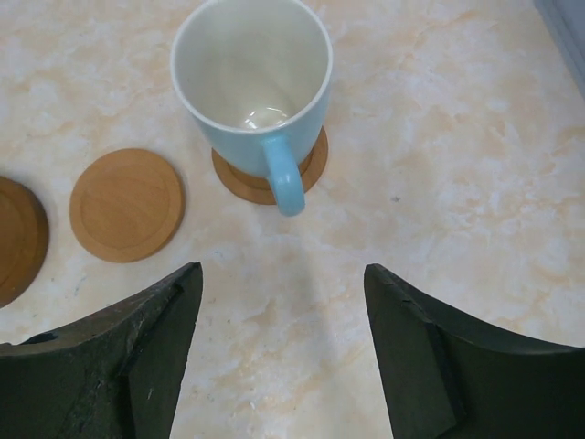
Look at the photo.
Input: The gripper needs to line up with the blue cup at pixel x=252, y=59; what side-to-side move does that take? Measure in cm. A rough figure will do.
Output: Left by 2 cm.
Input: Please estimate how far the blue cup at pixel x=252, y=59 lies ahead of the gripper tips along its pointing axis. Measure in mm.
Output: About 145 mm.
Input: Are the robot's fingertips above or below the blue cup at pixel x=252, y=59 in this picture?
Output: Below.
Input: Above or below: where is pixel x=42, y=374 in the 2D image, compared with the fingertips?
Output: Below.
